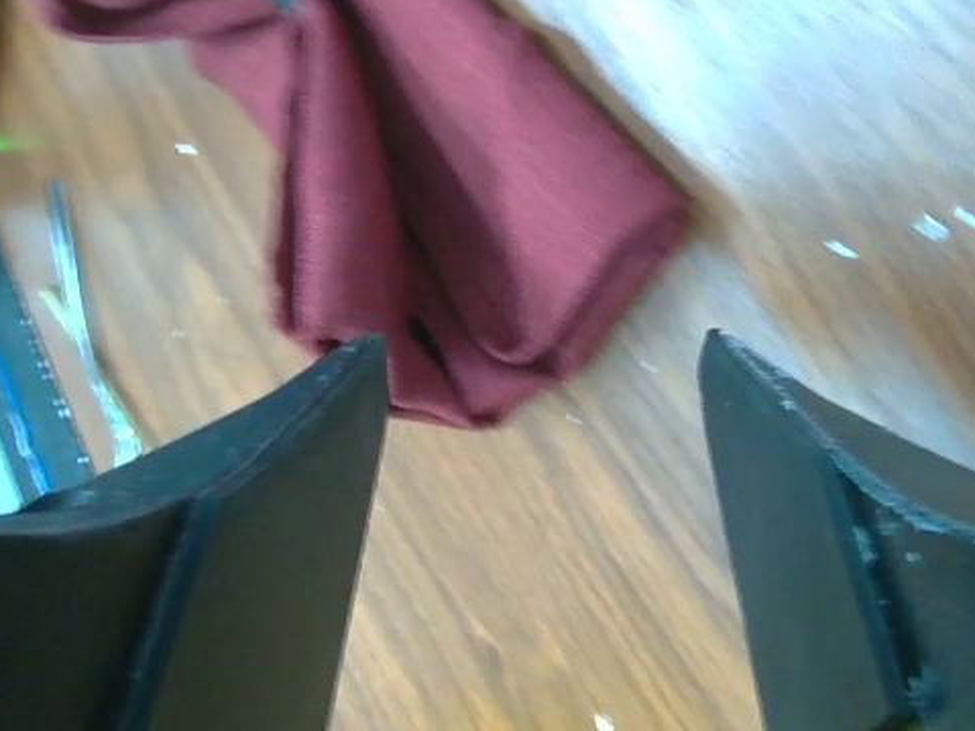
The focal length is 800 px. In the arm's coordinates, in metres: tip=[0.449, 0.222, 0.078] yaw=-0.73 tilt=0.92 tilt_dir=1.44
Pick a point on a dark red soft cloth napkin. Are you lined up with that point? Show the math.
Dark red soft cloth napkin: at (473, 216)
Spot straight below the gripper: (697, 293)
Error right in the picture ≈ -0.064 m
Error up in the picture ≈ 0.015 m
Picture right, in the arm's axes = (cos(yaw), sin(yaw)) = (cos(-0.73), sin(-0.73)) = (0.745, -0.667)
Picture up, in the arm's axes = (-sin(yaw), cos(yaw)) = (0.667, 0.745)
Move = error right × picture right + error up × picture up = -0.064 × (0.745, -0.667) + 0.015 × (0.667, 0.745) = (-0.038, 0.054) m
Goal = tip + move = (0.449, 0.222) + (-0.038, 0.054) = (0.411, 0.276) m
Distance to move = √((-0.038)² + 0.054²) = 0.066 m
Lined up (within 0.02 m)? 0.066 ≥ 0.02, so no
